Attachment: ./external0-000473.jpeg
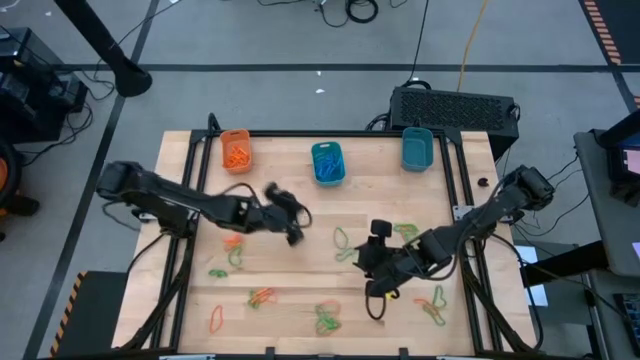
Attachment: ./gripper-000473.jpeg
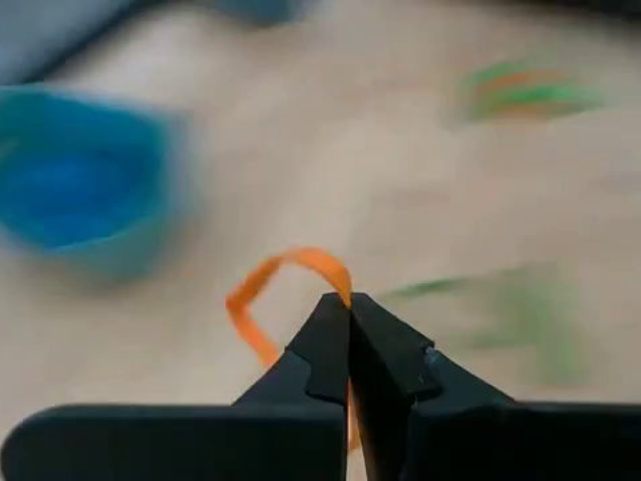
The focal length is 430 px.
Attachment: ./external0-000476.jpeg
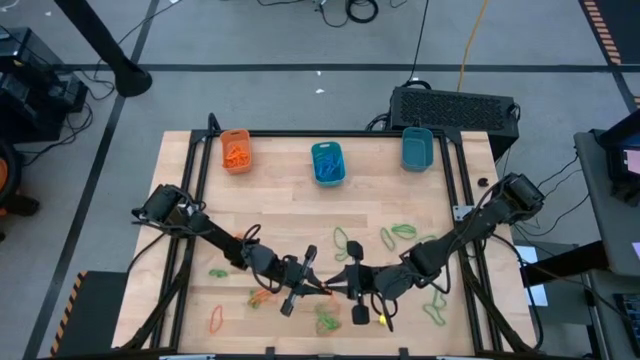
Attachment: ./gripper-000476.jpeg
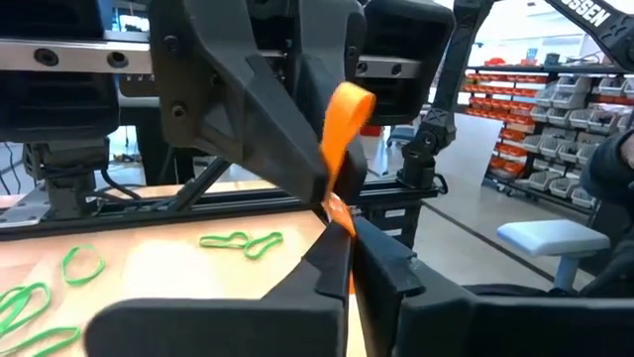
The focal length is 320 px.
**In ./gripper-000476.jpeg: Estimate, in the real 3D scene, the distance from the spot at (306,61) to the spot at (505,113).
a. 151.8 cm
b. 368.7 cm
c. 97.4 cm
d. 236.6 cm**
b. 368.7 cm

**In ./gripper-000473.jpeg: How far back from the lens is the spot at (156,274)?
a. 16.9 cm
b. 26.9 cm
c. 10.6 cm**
b. 26.9 cm

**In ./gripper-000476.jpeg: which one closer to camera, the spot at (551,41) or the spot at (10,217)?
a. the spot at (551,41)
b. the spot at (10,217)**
b. the spot at (10,217)

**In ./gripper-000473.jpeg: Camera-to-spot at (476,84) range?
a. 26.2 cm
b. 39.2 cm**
b. 39.2 cm

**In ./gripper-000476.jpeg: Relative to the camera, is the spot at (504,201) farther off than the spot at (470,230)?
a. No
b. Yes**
b. Yes

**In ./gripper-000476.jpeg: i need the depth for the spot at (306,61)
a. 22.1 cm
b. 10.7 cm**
b. 10.7 cm

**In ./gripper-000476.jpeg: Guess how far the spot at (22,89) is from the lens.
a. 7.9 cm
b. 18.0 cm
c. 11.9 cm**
c. 11.9 cm

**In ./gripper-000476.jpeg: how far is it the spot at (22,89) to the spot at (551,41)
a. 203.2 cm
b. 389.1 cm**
b. 389.1 cm

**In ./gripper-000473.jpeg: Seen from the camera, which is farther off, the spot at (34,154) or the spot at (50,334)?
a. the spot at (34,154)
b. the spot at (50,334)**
a. the spot at (34,154)

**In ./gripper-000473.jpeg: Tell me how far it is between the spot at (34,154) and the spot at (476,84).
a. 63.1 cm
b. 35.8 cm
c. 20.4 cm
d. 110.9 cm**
b. 35.8 cm

